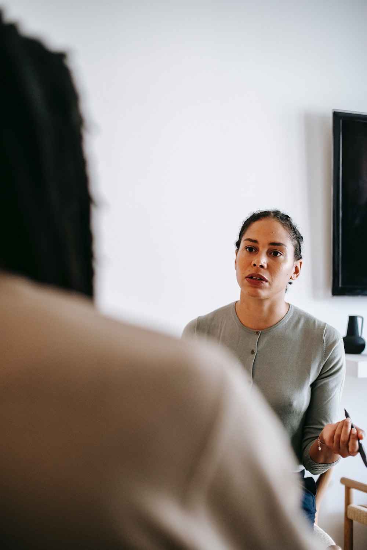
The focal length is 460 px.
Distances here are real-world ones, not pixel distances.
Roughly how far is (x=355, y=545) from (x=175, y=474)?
2.51 meters

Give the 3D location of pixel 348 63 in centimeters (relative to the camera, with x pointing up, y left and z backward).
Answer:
(107, -84, -236)

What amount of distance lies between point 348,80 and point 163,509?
8.26ft

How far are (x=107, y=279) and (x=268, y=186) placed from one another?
0.89 metres

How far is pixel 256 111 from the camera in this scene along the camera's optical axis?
2.17m

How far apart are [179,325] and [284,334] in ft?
2.02

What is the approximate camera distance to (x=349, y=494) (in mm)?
2068

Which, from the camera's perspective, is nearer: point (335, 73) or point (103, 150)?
point (103, 150)

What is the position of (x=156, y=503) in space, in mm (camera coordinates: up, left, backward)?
(-127, 15, -259)

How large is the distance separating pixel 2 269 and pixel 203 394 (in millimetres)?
166

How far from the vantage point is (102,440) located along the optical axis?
267mm

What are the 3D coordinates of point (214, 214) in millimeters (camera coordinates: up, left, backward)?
(274, -140, -2090)

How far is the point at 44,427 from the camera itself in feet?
0.90

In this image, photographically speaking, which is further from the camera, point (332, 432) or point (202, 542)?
point (332, 432)

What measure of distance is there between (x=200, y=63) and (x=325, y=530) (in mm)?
2252

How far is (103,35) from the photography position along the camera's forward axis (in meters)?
1.88

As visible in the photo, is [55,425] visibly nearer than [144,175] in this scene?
Yes

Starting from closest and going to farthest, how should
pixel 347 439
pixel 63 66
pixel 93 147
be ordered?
pixel 63 66 → pixel 347 439 → pixel 93 147

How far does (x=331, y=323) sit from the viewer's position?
229 cm

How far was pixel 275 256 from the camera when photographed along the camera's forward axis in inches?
60.5

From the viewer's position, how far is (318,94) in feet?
7.49

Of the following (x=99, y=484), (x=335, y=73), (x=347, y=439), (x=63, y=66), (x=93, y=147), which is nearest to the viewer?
(x=99, y=484)

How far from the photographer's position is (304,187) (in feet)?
7.40
